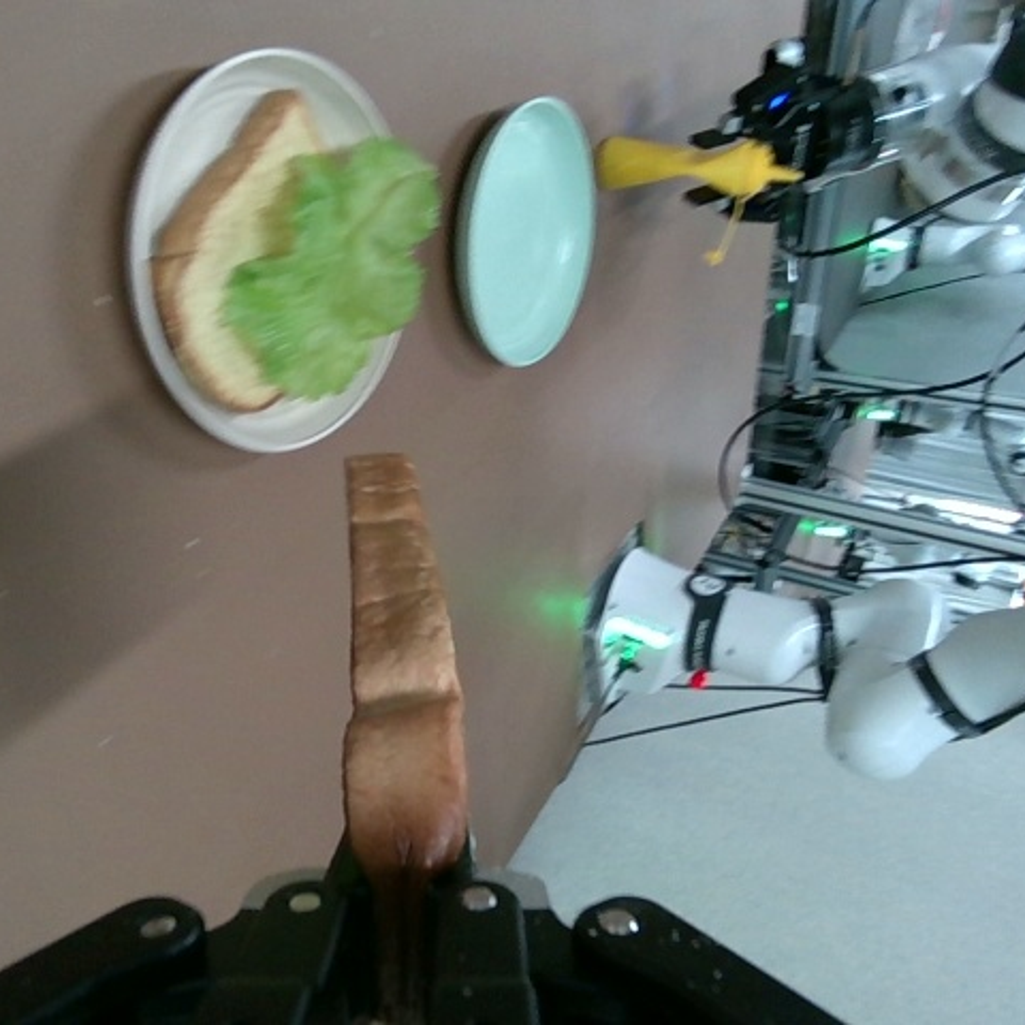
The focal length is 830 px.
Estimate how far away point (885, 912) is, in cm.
99.0
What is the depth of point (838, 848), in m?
1.05
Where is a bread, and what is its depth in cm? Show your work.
Pixel: (214, 229)
Edge pixels: (205, 393), (254, 107)
Span in pixels = √((254 - 205)² + (393 - 107)²) = 290 px
Physical span ≈ 14.7 cm
Distance = focal length · physical span / span in pixels = 830 · 14.7 / 290 = 42.1 cm
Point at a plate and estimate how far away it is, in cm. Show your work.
Pixel: (528, 201)
Edge pixels: (510, 363), (540, 96)
Span in pixels = √((540 - 510)² + (363 - 96)²) = 269 px
Physical span ≈ 20.3 cm
Distance = focal length · physical span / span in pixels = 830 · 20.3 / 269 = 62.6 cm
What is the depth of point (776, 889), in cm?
102.1
